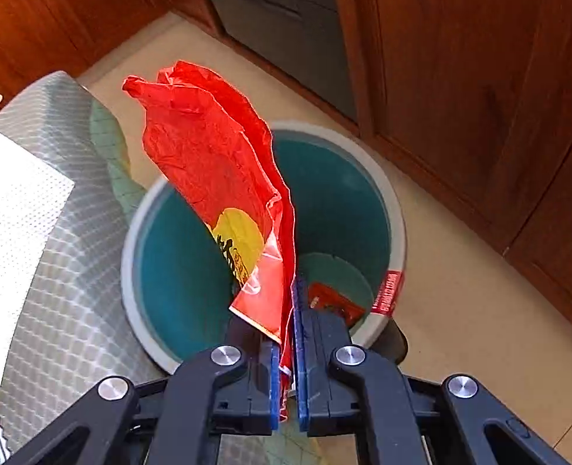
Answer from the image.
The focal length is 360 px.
Determine whether pixel (331, 426) or pixel (95, 222) is closer to the camera.
Options: pixel (331, 426) | pixel (95, 222)

pixel (331, 426)

Which is the closer of the two, pixel (500, 33) or pixel (95, 391)?
Options: pixel (95, 391) | pixel (500, 33)

pixel (95, 391)

Depth estimate for pixel (474, 213), please.
Options: 110.0 cm | 224.2 cm | 54.0 cm | 26.5 cm

54.0 cm

how far away is pixel (426, 164) from the camera in this shot
Options: 58.2 cm | 39.7 cm | 85.4 cm | 27.0 cm

58.2 cm

